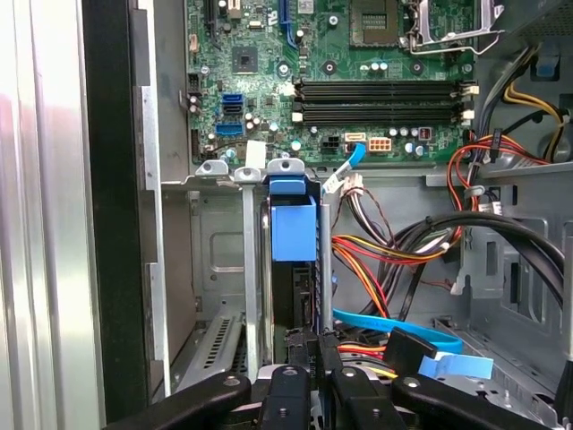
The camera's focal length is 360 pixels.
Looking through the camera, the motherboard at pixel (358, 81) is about 30 cm away.
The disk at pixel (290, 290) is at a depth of 17 cm.
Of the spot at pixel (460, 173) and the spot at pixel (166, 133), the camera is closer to the spot at pixel (166, 133).
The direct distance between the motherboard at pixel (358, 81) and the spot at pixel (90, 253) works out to 28 cm.
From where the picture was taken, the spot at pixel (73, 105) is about 31 cm away.
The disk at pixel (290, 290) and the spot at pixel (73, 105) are 28 cm apart.
